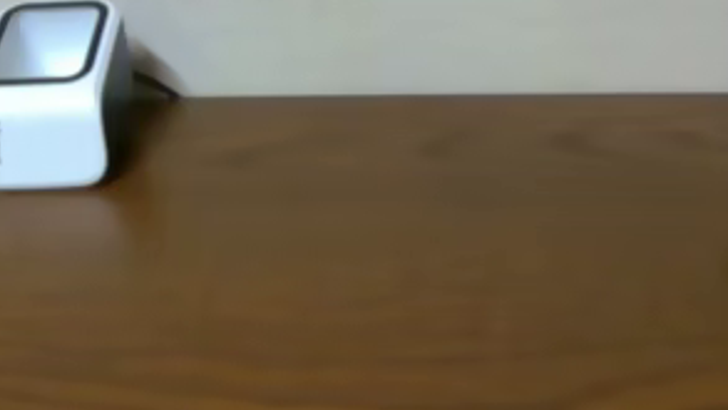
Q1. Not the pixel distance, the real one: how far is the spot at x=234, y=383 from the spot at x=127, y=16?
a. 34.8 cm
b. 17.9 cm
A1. a

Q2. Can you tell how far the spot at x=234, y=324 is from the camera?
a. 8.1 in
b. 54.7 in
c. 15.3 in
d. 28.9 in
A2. c

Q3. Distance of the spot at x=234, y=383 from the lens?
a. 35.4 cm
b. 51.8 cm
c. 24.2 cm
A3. a

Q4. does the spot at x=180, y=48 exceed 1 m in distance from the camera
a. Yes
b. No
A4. b

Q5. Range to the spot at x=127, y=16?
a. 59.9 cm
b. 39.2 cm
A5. a

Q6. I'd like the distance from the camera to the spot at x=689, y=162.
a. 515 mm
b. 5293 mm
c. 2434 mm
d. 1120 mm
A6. a

